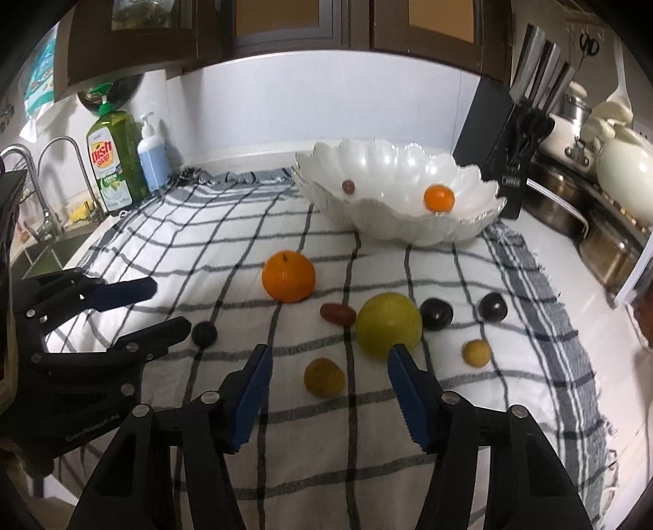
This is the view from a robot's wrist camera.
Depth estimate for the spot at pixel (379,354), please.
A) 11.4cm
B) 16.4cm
B) 16.4cm
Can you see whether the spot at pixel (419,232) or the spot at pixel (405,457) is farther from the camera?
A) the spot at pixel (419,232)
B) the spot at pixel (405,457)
A) the spot at pixel (419,232)
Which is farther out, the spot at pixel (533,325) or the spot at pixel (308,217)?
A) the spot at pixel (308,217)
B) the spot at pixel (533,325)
A) the spot at pixel (308,217)
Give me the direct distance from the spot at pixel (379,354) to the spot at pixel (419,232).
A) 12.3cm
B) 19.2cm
A) 12.3cm
